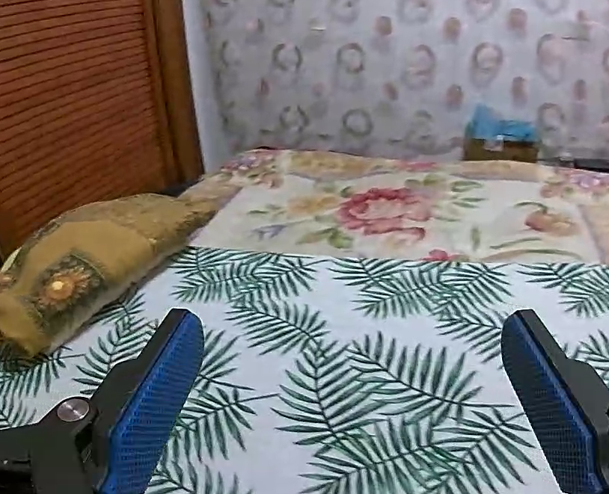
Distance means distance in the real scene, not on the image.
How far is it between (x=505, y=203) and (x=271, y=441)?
103.8 cm

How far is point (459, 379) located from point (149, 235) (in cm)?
36.4

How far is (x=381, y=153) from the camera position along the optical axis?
2.161m

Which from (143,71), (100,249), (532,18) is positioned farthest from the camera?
(532,18)

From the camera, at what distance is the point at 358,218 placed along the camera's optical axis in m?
1.174

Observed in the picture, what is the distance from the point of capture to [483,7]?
1.686 meters

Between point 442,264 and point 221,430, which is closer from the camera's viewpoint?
point 221,430

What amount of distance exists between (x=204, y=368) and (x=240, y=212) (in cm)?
86.9

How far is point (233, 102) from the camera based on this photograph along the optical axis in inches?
91.57

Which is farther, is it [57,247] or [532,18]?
[532,18]

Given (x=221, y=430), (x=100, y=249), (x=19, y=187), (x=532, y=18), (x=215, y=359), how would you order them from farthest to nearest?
1. (x=532, y=18)
2. (x=19, y=187)
3. (x=100, y=249)
4. (x=215, y=359)
5. (x=221, y=430)

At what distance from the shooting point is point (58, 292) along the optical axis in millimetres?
426

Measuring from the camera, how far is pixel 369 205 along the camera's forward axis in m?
1.236

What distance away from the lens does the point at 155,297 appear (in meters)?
0.501

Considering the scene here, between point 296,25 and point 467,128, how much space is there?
36.53 inches

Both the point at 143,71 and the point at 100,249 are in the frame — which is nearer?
the point at 100,249

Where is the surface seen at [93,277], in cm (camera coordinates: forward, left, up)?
(45.4, 22.0, -3.6)

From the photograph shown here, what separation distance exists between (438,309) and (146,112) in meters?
1.162

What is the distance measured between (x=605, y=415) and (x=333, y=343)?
34.6cm

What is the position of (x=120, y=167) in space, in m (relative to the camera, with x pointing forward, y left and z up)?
(1.237, 0.525, 0.211)

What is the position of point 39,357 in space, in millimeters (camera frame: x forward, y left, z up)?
(422, 277, -121)

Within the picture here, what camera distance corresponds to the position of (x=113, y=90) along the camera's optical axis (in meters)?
1.167

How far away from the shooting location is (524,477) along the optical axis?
0.859 feet
